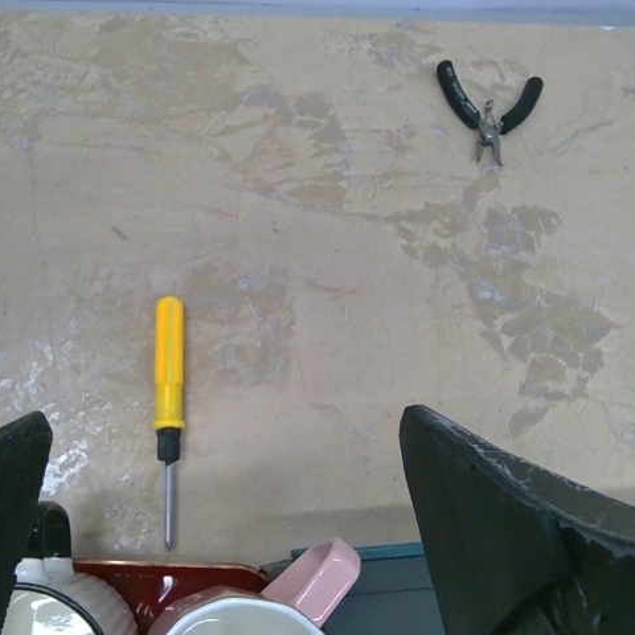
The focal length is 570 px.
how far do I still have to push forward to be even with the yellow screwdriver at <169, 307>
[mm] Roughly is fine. 161
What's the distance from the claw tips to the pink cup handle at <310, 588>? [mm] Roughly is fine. 121
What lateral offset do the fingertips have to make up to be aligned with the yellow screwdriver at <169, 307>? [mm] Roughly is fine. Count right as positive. -46
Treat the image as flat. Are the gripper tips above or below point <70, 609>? above
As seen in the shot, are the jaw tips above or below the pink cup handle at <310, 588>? above
